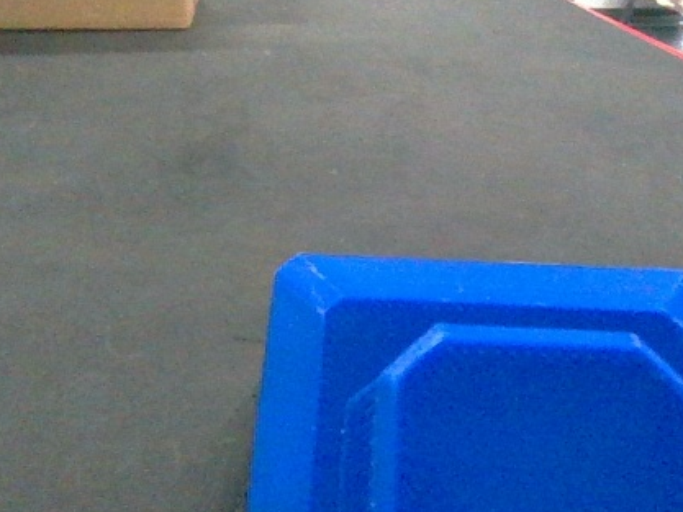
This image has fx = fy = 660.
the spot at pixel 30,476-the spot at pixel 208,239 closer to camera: The spot at pixel 30,476
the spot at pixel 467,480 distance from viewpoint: 6.2 cm
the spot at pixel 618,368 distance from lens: 6.2 cm
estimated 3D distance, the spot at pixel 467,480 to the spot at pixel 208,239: 49.9 cm
